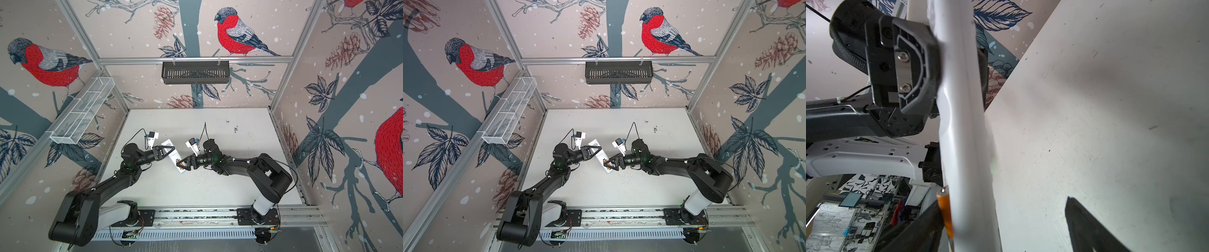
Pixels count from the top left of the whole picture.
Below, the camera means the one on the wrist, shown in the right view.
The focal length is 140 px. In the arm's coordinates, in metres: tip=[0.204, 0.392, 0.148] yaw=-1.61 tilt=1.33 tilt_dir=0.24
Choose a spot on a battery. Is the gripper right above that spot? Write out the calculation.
Battery: at (944, 209)
Where the gripper would land: (1005, 204)
Gap right in the picture ~ -0.010 m
Gap up in the picture ~ -0.005 m
Picture right, in the arm's axes = (cos(yaw), sin(yaw)) = (cos(-1.61), sin(-1.61)) = (-0.039, -0.999)
Picture up, in the arm's axes = (-sin(yaw), cos(yaw)) = (0.999, -0.039)
Move = gap right * picture right + gap up * picture up = -0.010 * (-0.039, -0.999) + (-0.005) * (0.999, -0.039) = (-0.005, 0.010) m
Goal = tip + move = (0.204, 0.392) + (-0.005, 0.010) = (0.199, 0.402) m
Distance to move = sqrt((-0.005)**2 + 0.010**2) = 0.011 m
Lined up (within 0.02 m)? 0.011 < 0.02, so yes
